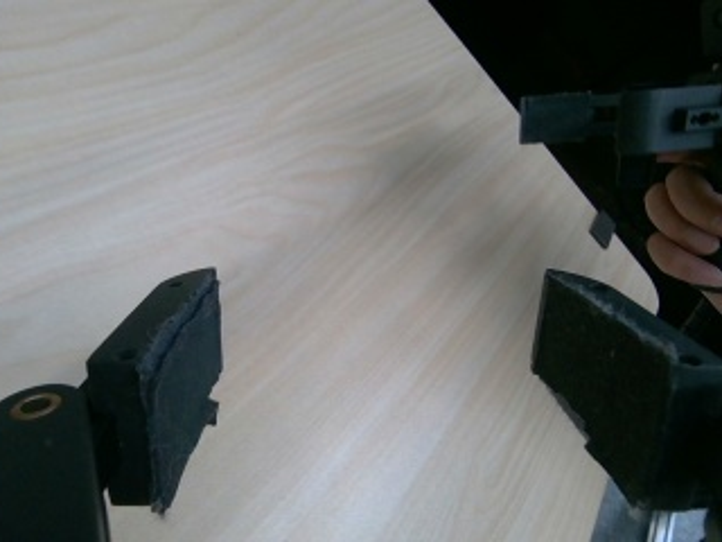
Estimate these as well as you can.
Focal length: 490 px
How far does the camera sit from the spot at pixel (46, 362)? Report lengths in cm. 16 centimetres.
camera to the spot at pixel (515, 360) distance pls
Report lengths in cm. 30 centimetres.
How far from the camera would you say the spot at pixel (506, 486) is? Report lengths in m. 0.25 metres.
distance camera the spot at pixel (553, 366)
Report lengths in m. 0.09 metres.
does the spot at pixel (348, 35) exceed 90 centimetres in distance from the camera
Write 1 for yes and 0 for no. 0
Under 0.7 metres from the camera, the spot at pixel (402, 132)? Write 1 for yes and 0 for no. 1
